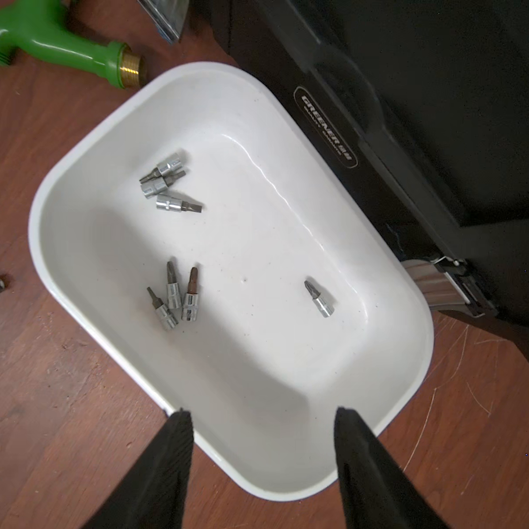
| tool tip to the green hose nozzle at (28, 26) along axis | 0.166m |
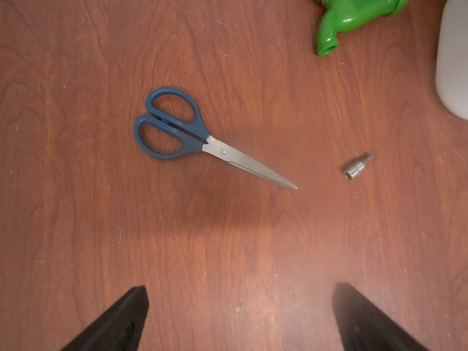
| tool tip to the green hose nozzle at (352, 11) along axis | 0.178m |
